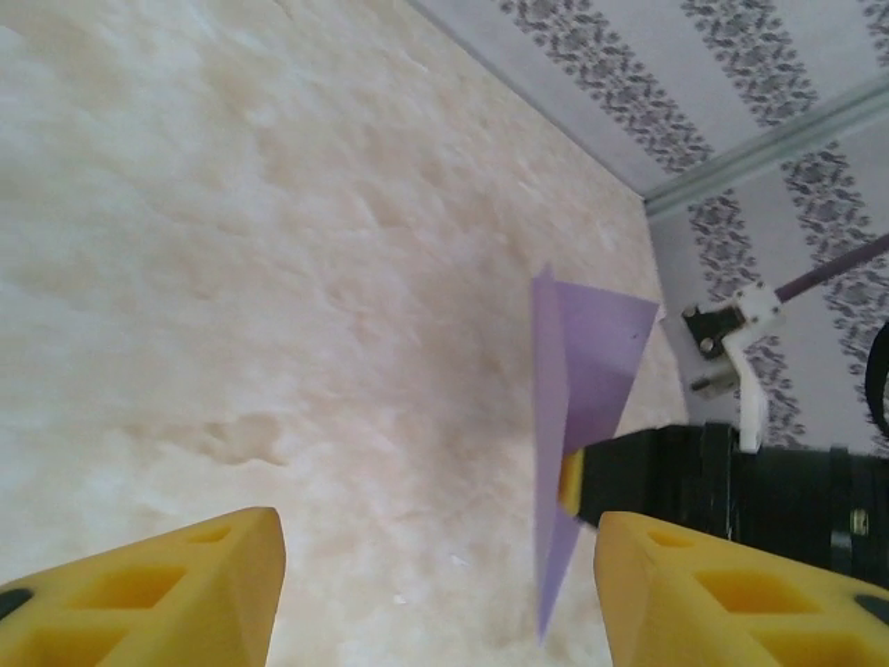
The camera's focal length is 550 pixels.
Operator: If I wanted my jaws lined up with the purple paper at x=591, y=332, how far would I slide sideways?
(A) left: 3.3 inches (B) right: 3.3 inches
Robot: (B)
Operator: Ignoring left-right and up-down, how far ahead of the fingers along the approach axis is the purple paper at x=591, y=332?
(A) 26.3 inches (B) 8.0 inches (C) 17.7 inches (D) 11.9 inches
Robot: (B)
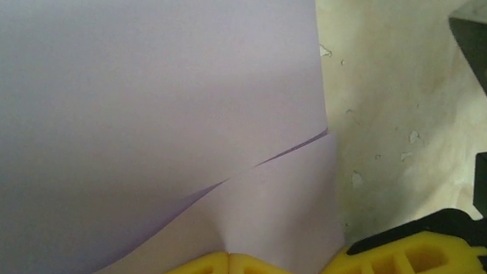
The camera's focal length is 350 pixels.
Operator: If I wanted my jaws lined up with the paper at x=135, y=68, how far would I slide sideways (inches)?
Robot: Left: 0.8 inches.
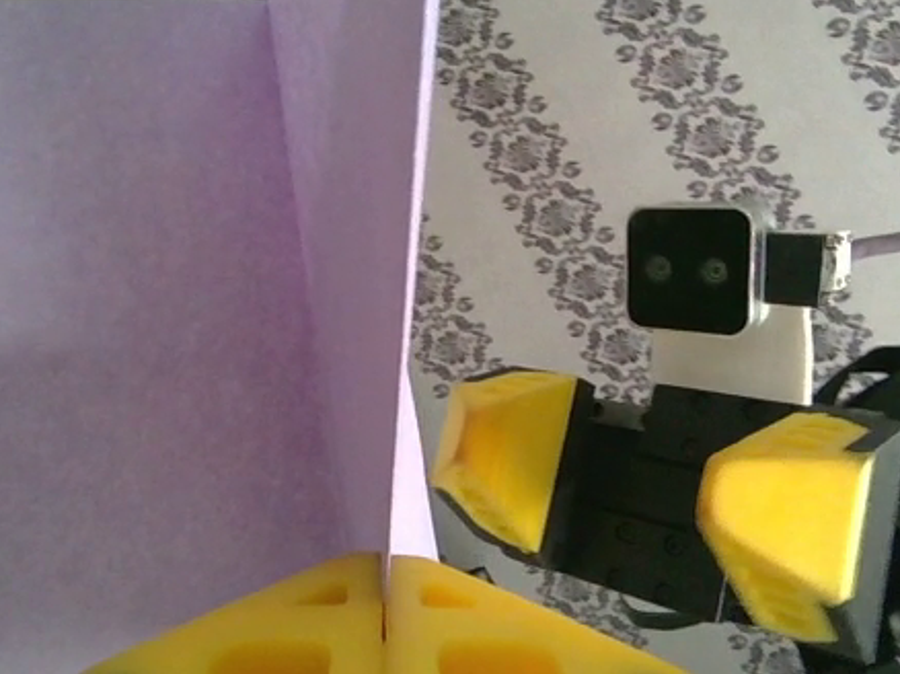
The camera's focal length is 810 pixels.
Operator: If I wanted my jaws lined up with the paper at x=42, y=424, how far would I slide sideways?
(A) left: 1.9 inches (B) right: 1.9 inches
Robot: (A)
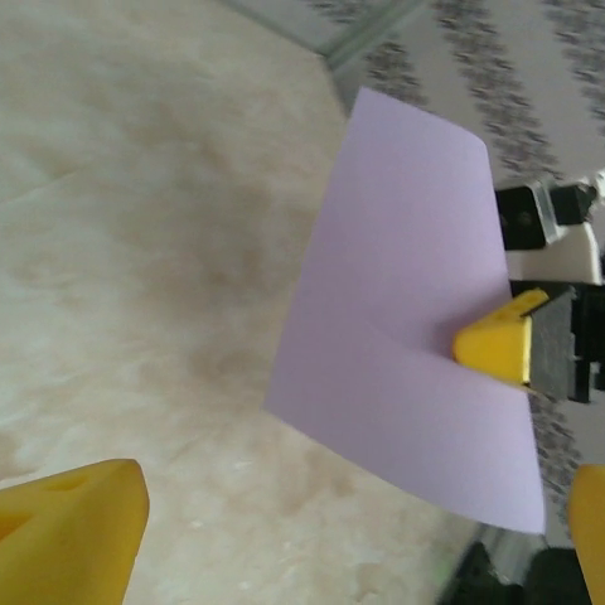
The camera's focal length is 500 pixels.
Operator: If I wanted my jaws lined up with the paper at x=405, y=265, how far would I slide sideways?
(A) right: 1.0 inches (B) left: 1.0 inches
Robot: (A)
